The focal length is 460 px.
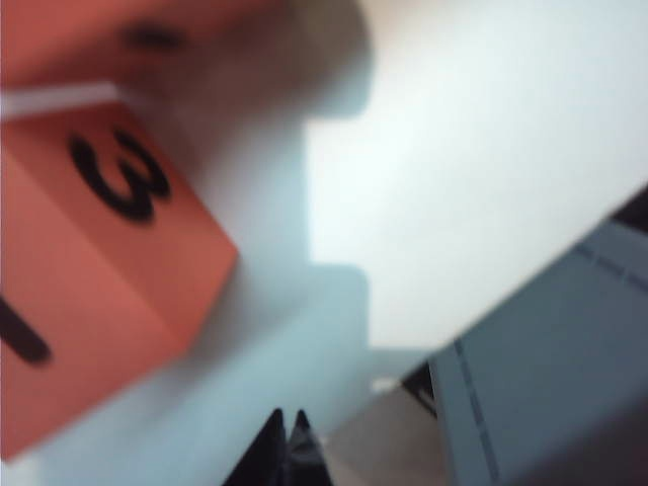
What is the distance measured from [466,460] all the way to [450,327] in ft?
1.38

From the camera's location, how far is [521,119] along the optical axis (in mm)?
120

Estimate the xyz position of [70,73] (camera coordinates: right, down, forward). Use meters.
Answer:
(-0.049, -0.032, 0.086)

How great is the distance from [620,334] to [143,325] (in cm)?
51.9

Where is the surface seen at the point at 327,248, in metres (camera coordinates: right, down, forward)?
(-0.001, 0.001, 0.133)

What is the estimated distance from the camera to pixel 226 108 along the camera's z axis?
0.390ft

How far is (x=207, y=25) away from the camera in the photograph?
0.10 m

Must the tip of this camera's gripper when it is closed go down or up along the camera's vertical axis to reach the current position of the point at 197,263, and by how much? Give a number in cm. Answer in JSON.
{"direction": "up", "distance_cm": 3.3}

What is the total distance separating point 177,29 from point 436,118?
0.07 meters

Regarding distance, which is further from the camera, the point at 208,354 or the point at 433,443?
the point at 433,443

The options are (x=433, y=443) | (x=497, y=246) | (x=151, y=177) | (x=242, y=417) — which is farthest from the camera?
(x=433, y=443)

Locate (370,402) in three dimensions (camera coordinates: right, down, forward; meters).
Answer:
(0.012, 0.053, 0.153)

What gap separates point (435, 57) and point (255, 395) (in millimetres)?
115

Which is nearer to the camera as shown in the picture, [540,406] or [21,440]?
[21,440]

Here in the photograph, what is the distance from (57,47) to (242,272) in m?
0.08

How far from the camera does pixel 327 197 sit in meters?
0.13

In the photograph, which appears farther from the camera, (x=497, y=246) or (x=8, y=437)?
(x=497, y=246)

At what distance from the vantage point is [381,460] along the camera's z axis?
0.90 meters

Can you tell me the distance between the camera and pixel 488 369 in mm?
571

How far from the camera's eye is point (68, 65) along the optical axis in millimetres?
79

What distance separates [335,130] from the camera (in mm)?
121

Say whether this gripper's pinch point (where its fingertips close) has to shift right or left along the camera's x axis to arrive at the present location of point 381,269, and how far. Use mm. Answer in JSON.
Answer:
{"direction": "right", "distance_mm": 24}

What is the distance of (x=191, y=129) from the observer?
12.1 centimetres

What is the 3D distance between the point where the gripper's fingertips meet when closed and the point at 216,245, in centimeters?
5.2

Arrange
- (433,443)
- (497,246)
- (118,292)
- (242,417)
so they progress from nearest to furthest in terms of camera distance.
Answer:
(118,292), (497,246), (242,417), (433,443)

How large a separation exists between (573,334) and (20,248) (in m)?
0.56

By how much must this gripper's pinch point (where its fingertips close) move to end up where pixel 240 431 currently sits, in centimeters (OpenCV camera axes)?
(-2.2, 2.6, 6.3)
